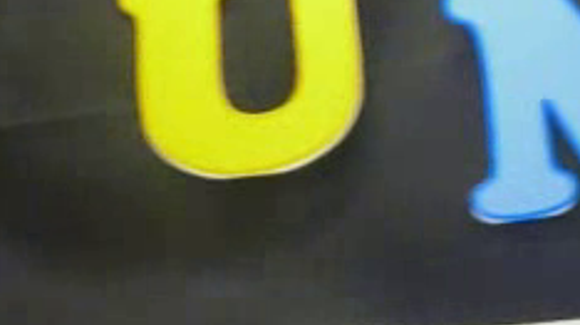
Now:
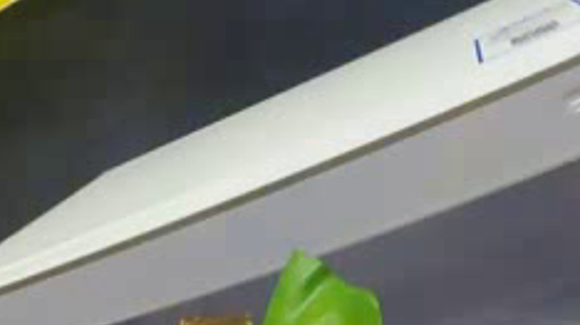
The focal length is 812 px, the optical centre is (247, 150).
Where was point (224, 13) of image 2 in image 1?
[425, 237]
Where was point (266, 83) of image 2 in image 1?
[433, 299]
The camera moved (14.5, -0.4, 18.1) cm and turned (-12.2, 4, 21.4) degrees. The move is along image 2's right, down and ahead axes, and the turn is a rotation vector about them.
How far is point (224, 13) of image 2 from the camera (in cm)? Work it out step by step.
Match in image 1: (425, 237)
Lens distortion: too large to triangulate
Depth ≈ 68.7 cm
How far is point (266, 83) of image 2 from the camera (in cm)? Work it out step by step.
Match in image 1: (433, 299)
Lens distortion: too large to triangulate
Depth ≈ 69.0 cm
